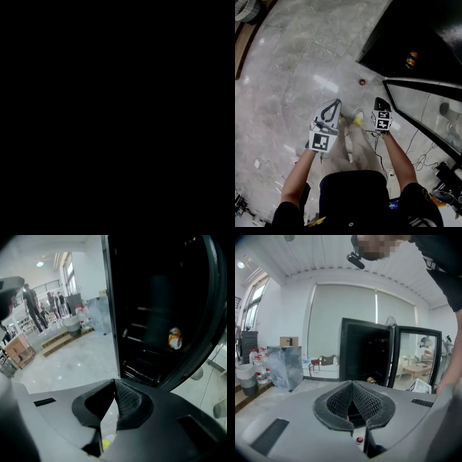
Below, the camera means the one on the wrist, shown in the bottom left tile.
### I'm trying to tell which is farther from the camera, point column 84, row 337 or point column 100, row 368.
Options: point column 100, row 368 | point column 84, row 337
point column 84, row 337

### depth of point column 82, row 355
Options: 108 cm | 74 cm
108 cm

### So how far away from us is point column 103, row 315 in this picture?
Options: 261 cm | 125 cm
125 cm

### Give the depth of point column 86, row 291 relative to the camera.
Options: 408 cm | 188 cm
188 cm

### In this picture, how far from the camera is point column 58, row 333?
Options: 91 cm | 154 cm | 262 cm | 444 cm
154 cm

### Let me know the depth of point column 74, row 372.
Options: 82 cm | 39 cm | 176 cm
82 cm

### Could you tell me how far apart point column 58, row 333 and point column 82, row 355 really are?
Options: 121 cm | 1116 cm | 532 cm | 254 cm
121 cm

